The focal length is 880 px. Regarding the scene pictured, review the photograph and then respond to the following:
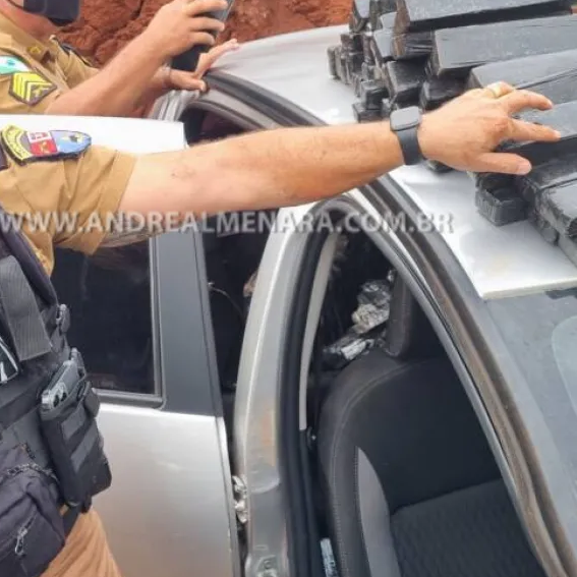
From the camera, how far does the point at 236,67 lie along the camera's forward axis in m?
2.56

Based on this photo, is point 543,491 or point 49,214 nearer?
point 543,491

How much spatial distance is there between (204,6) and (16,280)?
1.49 metres

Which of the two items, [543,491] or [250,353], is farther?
[250,353]

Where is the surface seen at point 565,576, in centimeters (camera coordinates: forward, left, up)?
(108, -32, -34)

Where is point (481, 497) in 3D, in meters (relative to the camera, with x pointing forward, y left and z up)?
(1.87, -0.40, -0.43)

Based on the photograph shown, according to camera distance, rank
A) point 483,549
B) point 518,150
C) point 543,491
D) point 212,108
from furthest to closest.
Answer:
point 212,108 → point 483,549 → point 518,150 → point 543,491

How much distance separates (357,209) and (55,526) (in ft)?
2.54

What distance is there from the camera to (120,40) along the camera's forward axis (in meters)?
5.22

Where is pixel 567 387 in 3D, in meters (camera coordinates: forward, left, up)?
(1.20, -0.37, -0.13)

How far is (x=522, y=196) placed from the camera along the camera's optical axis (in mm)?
1343

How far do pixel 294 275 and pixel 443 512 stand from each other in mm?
569

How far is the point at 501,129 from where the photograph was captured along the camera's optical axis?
1286 mm

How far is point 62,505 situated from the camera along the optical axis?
154 centimetres

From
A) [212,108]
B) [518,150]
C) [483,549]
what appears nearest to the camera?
[518,150]

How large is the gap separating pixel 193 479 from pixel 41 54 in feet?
6.23

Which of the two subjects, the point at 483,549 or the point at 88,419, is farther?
the point at 483,549

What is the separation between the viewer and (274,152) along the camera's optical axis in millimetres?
1557

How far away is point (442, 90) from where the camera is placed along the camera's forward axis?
150 centimetres

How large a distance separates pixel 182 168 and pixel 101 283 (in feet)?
1.62

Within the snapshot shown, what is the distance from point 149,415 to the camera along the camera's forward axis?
1764 mm

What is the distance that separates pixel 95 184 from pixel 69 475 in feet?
1.72

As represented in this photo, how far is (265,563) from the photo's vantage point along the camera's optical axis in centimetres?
180
